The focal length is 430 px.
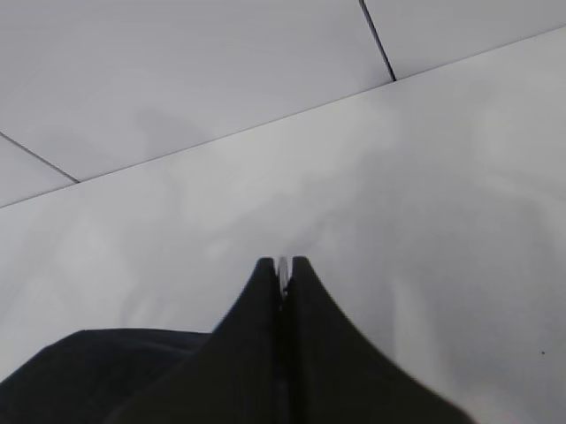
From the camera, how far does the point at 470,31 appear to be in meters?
0.36

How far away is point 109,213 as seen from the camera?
54.1 centimetres

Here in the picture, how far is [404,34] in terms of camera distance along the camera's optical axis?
363 millimetres

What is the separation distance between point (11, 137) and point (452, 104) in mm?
490

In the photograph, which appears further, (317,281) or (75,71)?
(75,71)

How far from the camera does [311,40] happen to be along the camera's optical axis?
0.37 meters

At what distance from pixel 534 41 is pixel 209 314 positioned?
0.35 meters

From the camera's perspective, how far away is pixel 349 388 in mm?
64

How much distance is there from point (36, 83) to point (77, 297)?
232 millimetres

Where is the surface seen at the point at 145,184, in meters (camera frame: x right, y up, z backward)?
(-0.171, 0.015, -0.533)

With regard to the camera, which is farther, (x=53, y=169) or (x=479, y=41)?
(x=53, y=169)

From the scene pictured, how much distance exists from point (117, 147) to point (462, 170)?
0.39 metres

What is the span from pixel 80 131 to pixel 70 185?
14.8cm

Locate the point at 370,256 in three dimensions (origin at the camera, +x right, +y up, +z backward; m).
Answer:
(0.065, -0.046, -0.332)

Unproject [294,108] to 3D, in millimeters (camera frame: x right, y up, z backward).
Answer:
(10, 91, -450)

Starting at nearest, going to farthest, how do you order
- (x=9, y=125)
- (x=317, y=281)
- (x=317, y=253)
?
(x=317, y=281) < (x=317, y=253) < (x=9, y=125)

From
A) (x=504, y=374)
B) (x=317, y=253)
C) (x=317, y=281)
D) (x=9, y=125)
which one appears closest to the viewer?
(x=317, y=281)

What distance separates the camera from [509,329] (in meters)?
0.26

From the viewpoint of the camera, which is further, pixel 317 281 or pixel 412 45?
pixel 412 45

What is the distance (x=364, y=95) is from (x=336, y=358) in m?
0.38

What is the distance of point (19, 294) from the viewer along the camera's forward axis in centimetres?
54.9

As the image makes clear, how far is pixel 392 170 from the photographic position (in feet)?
1.19

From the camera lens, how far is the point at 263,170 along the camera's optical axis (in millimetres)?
441
